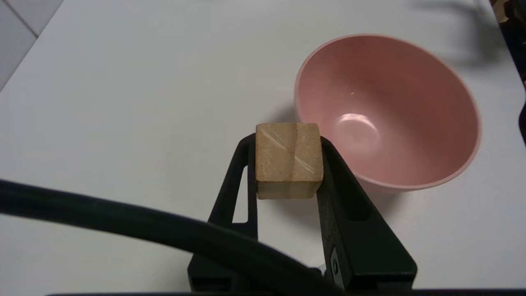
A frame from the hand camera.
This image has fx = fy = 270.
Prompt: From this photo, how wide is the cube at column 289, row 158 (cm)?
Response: 3.2 centimetres.

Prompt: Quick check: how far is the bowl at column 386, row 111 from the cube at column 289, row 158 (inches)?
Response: 7.7 inches.

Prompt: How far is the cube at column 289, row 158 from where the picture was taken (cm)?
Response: 12.5 centimetres.

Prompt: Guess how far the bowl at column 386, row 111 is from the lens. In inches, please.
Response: 10.9 inches.

